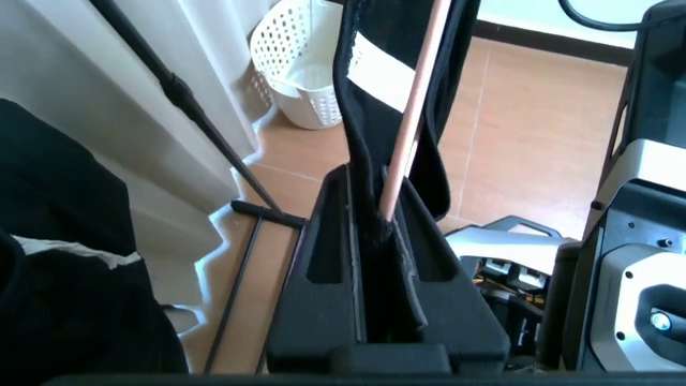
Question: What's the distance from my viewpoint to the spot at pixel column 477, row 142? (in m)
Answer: Its depth is about 1.353 m.

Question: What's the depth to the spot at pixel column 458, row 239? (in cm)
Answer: Looks like 97.4 cm.

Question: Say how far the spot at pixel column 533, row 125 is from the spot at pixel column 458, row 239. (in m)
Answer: It's about 0.694 m.

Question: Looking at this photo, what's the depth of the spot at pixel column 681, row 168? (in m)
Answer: It's roughly 0.368 m from the lens.

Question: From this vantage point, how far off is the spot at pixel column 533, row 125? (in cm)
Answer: Around 135.4 cm.

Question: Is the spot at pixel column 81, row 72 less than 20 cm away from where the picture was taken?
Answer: no

